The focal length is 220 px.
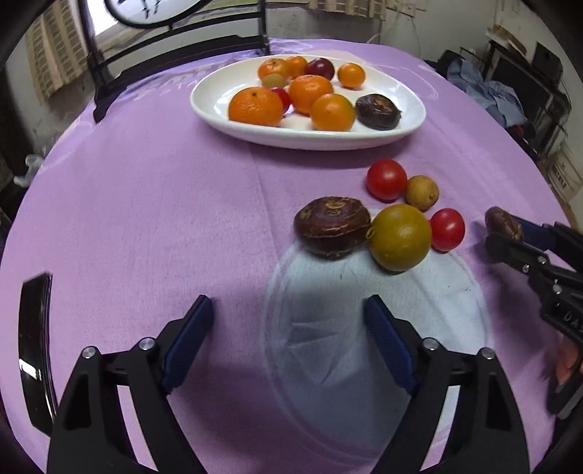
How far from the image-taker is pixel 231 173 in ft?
0.537

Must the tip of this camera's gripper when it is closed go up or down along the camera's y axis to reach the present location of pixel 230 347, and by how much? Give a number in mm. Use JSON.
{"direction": "down", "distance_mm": 21}

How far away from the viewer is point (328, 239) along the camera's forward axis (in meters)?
0.113

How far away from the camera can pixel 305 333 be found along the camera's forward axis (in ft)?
0.360

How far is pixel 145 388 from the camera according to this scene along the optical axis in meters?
0.047

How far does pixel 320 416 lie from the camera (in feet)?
0.284

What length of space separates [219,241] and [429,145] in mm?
230

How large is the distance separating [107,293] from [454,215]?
242 millimetres

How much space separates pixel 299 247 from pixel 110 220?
0.158m

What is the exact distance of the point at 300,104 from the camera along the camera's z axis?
0.600 ft

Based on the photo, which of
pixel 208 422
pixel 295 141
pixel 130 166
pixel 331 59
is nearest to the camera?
pixel 208 422

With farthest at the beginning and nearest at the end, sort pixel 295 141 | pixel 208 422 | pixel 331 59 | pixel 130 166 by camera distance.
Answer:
pixel 331 59 > pixel 130 166 > pixel 295 141 > pixel 208 422

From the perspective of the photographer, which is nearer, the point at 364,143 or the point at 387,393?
the point at 387,393

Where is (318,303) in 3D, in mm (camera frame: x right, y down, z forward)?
(16, 34, 118)

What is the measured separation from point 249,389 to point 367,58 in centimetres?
53.6

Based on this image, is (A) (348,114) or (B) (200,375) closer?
(B) (200,375)

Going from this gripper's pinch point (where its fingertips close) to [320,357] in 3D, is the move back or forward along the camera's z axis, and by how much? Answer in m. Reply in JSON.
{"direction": "back", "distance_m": 0.027}

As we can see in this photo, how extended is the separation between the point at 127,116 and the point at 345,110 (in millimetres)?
307

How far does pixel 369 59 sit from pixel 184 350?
1.701 feet

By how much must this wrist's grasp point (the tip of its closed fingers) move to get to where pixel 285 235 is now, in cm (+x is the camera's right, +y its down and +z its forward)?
(-0.1, -3.7, 0.7)

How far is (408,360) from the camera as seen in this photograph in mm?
63

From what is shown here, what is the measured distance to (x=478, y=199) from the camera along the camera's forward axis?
158mm

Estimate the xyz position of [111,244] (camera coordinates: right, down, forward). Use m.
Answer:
(-0.136, 0.003, 0.134)

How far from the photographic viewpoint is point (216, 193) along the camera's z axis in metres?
0.154

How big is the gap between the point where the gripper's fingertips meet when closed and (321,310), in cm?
2.3

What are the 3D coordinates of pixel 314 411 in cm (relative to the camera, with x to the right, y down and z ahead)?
(1.3, 8.6, 8.8)

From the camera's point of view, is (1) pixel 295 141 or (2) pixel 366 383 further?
(1) pixel 295 141
